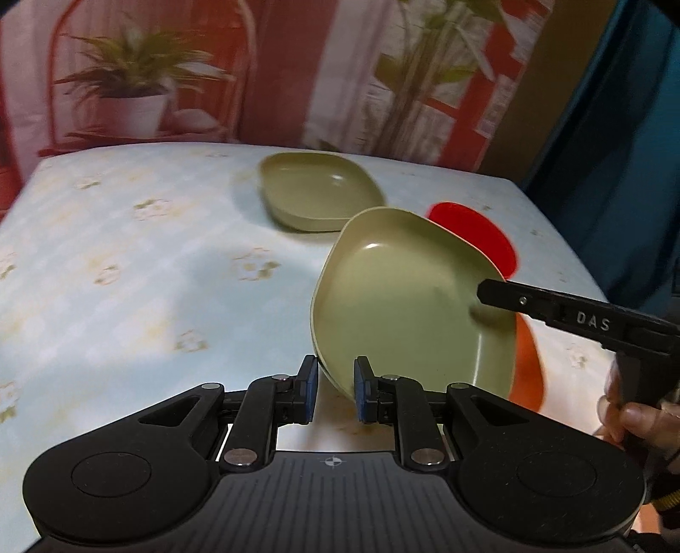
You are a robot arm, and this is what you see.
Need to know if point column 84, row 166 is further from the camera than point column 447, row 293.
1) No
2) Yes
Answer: 2
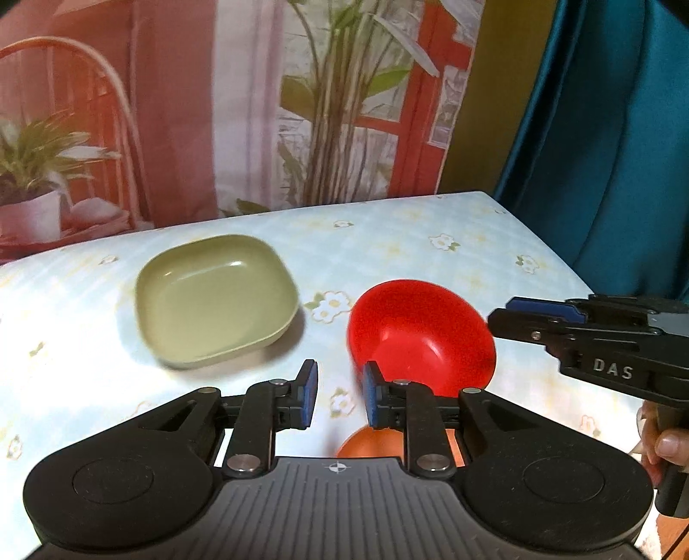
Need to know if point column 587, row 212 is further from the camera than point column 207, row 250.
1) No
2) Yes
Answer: 2
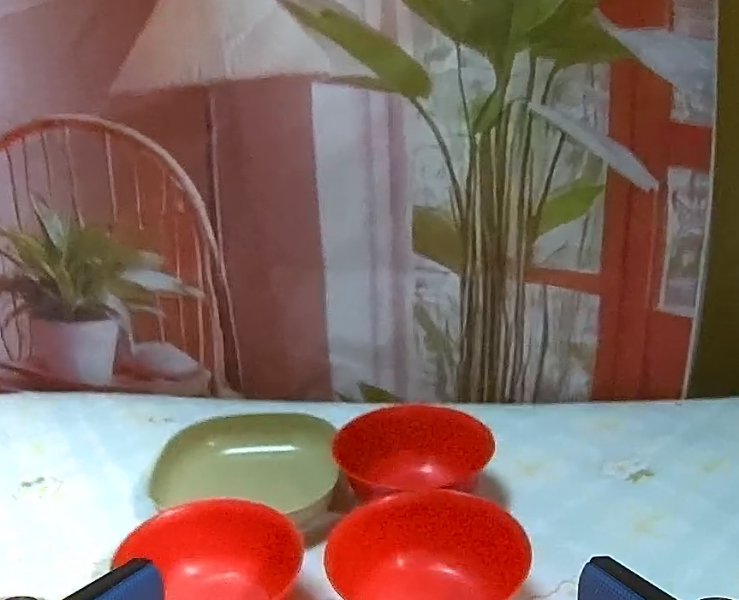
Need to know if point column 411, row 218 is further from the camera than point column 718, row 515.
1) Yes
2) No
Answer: 1
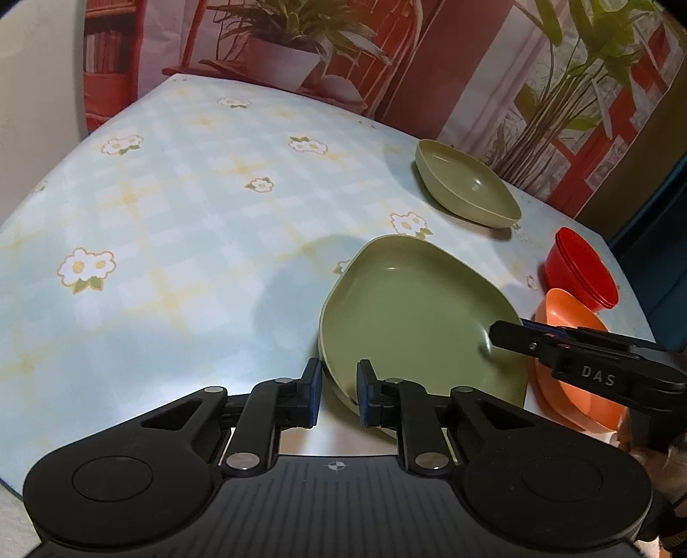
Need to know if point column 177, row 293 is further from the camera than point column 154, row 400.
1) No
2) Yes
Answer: 2
